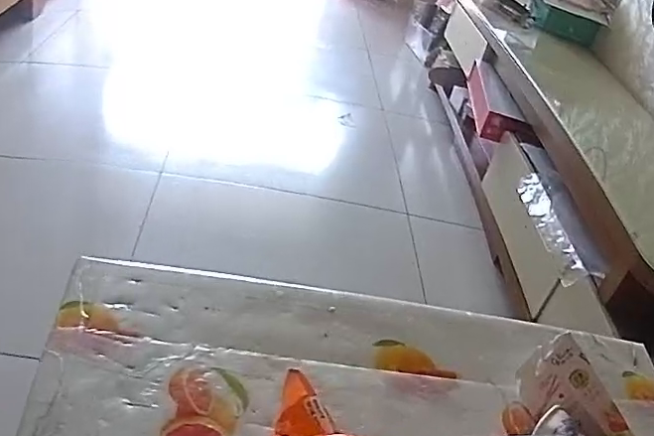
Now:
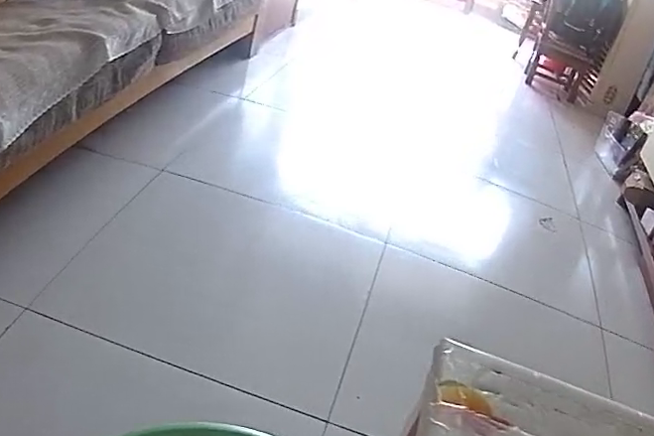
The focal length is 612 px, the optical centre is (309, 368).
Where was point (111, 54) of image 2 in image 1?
out of view
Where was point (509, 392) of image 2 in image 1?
[147, 300]
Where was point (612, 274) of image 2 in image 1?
[429, 160]
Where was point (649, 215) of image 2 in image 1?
[456, 92]
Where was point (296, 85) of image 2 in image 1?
[78, 36]
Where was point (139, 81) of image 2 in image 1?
out of view
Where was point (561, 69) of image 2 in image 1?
out of view
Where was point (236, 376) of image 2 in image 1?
[4, 341]
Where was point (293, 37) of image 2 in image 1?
out of view
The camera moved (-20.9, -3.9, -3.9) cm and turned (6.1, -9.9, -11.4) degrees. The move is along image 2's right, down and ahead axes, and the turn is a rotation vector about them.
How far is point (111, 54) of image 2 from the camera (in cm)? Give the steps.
Same point in image 1: out of view, so can't triangulate
Estimated depth ≈ 113.5 cm
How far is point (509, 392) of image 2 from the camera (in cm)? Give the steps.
Same point in image 1: (147, 300)
Lens distortion: too large to triangulate
Estimated depth ≈ 50.8 cm
